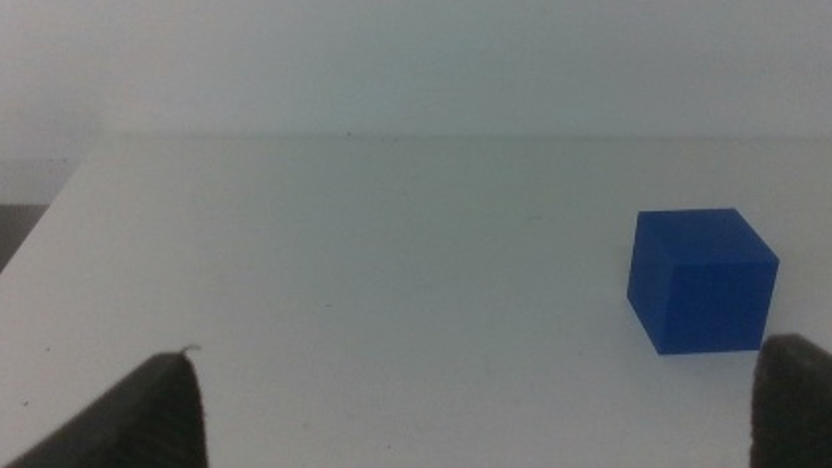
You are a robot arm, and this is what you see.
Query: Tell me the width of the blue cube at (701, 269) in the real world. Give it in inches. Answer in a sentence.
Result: The blue cube at (701, 269) has a width of 2.7 inches.
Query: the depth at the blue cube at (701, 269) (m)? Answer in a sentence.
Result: In camera coordinates, the blue cube at (701, 269) has a depth of 0.408 meters.
